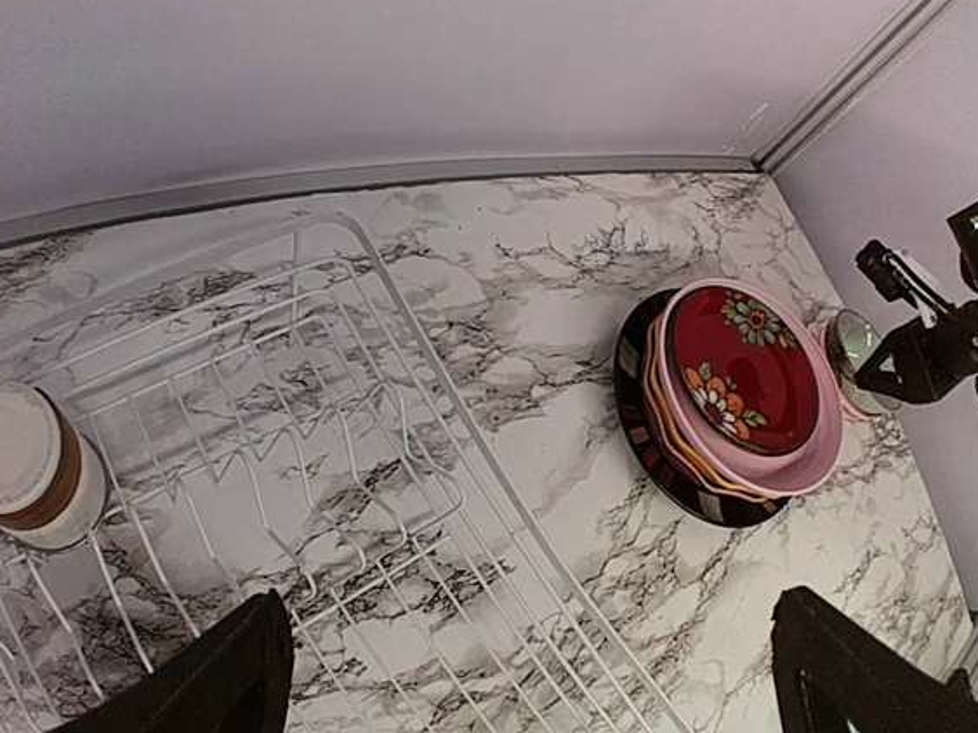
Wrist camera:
Input: If the left and right halves of the photo were swapped, would the cup at <19, 459> end up in the left half? Return JSON.
Output: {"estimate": "no"}
Input: Of left or right, which half of the picture contains the cup at <19, 459>? Return JSON.
Output: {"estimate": "left"}
